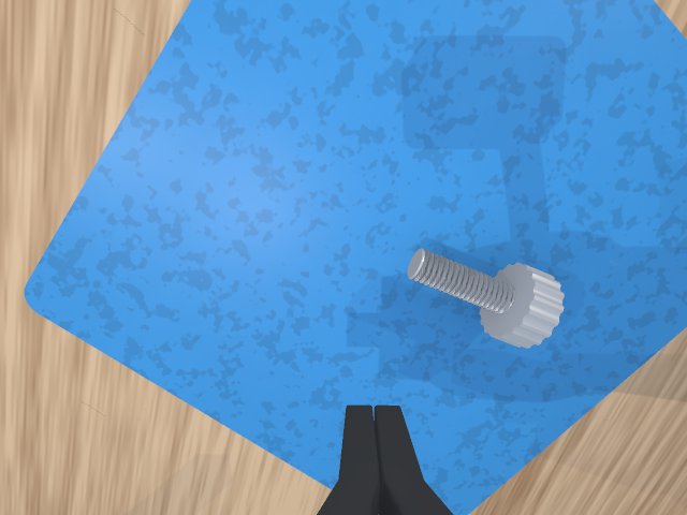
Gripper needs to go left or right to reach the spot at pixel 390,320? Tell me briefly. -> Should be right.
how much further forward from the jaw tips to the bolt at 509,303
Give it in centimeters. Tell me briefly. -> 4.4 cm.
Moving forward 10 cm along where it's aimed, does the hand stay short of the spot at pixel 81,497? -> no
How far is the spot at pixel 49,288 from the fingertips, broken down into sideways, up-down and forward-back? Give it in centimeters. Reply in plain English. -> 16.7 cm left, 2.9 cm up and 6.4 cm forward in the gripper frame.
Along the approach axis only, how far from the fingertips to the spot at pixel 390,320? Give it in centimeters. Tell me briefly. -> Approximately 6.9 cm.
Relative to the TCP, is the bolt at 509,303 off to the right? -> yes
